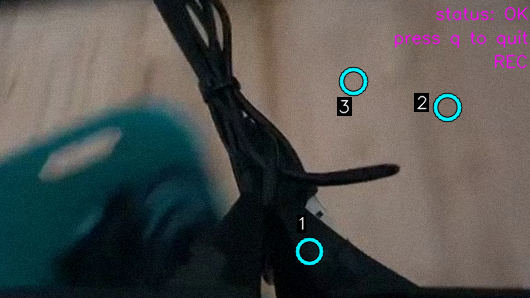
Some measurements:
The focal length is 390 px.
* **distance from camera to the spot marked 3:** 16.0 in
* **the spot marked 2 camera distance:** 15.2 in
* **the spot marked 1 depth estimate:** 2.9 in
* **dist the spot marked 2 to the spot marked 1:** 14.1 in
